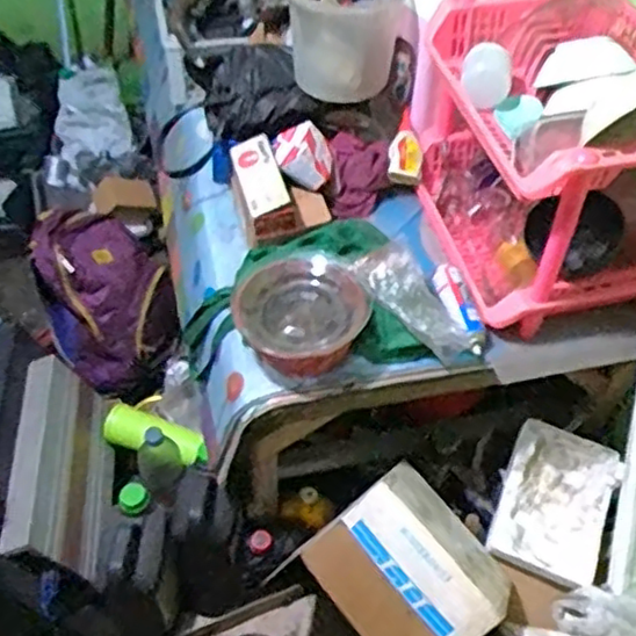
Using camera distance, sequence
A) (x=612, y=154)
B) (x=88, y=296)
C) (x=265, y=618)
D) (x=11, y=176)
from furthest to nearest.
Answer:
1. (x=11, y=176)
2. (x=88, y=296)
3. (x=265, y=618)
4. (x=612, y=154)

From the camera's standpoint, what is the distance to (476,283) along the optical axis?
120.7cm

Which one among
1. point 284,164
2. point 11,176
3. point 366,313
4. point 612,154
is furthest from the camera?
point 11,176

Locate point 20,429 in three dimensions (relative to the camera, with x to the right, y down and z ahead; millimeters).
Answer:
(-555, 209, 1383)

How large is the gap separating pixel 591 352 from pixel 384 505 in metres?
0.42

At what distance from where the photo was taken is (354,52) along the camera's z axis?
1247 millimetres

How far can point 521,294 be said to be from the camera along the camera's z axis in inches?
45.05

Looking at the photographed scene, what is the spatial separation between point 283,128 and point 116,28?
4.030 ft

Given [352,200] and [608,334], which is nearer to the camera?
[608,334]

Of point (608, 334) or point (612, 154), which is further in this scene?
point (608, 334)

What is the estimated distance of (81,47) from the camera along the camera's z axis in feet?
8.84

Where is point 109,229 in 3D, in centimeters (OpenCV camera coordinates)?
(-45.7, -19.5, 162.7)

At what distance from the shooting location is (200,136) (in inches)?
57.30

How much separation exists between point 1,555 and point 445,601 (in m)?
0.72

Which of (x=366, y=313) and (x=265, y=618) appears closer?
(x=366, y=313)

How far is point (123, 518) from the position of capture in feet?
4.34

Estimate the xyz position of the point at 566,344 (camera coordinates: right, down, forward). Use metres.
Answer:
(0.401, 0.042, 1.207)

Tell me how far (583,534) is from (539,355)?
0.34 m

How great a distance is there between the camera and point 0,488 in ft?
4.00

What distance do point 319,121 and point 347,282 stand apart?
1.305 ft

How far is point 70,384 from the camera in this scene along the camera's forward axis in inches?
60.59

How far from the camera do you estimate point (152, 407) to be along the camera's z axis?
1.64 metres

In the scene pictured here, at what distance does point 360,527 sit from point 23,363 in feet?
2.50
